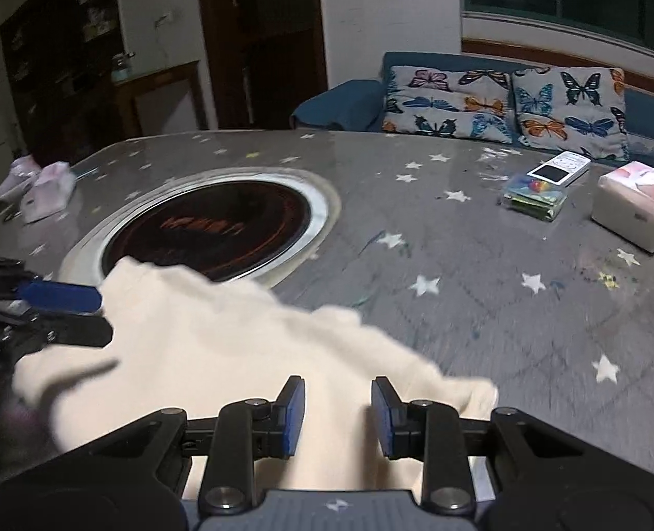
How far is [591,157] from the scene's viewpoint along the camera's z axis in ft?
4.821

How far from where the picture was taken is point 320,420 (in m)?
0.161

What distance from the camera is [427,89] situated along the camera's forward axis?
1.724 metres

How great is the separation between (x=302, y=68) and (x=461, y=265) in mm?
2497

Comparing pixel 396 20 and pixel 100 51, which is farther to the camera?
pixel 100 51

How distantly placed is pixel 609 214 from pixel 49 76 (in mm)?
4600

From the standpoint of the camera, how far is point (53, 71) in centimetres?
286.0

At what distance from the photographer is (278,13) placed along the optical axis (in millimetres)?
2251

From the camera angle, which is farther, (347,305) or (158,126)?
(158,126)

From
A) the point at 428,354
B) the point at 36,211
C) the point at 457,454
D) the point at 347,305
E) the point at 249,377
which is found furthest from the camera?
the point at 36,211

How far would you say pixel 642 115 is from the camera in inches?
54.38

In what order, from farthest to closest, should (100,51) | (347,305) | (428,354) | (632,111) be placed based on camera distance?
(100,51) > (632,111) > (347,305) > (428,354)

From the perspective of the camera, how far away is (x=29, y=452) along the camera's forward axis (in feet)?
0.576

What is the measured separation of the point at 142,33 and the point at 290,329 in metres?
3.118

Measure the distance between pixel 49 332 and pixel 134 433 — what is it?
0.132 m

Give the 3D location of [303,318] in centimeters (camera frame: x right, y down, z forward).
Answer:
(-1.4, 3.2, 22.9)

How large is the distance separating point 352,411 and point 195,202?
14.71 inches

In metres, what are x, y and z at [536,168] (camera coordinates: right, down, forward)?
(0.292, -0.141, 0.470)

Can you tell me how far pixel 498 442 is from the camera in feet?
0.235

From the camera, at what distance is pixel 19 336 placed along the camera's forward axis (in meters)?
0.142

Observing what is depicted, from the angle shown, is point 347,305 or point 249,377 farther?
point 347,305

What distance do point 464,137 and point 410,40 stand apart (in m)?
0.759

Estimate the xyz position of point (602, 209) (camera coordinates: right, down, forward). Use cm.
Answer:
(29.1, -6.5, 32.9)
